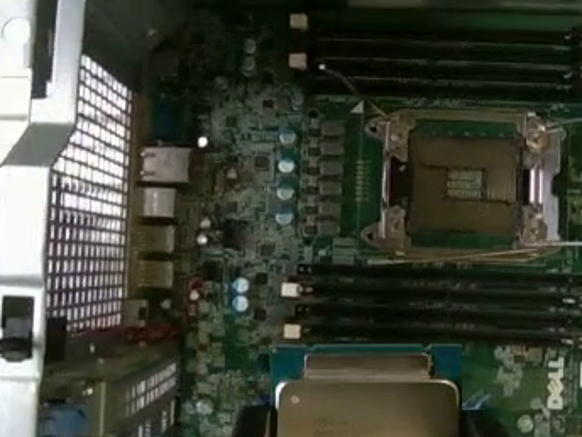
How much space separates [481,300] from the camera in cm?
33.8

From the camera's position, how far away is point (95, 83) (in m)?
0.278

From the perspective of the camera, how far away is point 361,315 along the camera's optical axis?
341 mm

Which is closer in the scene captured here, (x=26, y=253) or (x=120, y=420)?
(x=26, y=253)

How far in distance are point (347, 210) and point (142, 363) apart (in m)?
0.130

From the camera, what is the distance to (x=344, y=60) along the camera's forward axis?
35.1 centimetres

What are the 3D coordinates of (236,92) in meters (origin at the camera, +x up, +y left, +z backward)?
(0.067, 0.029, -0.359)

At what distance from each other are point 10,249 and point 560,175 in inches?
10.15

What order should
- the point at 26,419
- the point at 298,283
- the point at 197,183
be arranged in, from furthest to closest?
the point at 197,183, the point at 298,283, the point at 26,419

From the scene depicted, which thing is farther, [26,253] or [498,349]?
[498,349]

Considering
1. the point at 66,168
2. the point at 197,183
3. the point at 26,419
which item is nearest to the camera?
the point at 26,419

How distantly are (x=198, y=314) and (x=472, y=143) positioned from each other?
16.9 cm

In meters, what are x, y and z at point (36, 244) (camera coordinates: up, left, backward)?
(-0.008, 0.077, -0.204)

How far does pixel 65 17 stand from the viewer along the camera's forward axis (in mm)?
225

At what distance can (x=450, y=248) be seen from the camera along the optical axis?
13.48 inches

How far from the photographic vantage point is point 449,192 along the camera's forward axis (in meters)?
0.345

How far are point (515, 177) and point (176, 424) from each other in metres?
0.218

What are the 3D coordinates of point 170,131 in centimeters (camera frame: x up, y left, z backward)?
(4.6, 6.4, -35.7)

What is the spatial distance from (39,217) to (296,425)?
0.357 feet

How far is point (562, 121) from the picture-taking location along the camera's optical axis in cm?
34.0

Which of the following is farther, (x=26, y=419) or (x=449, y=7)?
(x=449, y=7)

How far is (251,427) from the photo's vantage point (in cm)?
13.7

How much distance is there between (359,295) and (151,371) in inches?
4.38
